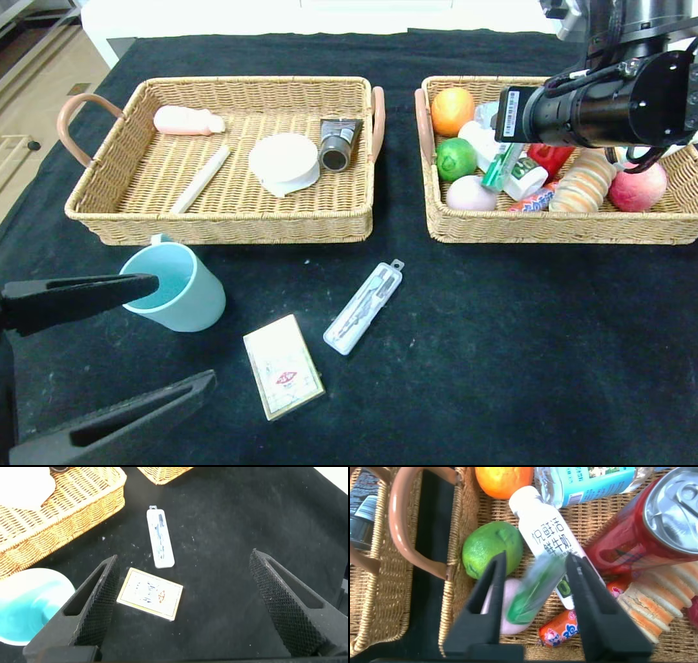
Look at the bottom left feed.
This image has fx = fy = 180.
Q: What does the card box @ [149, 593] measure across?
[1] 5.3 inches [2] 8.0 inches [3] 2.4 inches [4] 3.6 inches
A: 3
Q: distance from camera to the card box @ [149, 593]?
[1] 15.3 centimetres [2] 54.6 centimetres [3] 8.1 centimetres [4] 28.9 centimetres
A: 4
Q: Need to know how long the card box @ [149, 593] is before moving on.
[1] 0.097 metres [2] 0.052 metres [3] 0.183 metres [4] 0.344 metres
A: 1
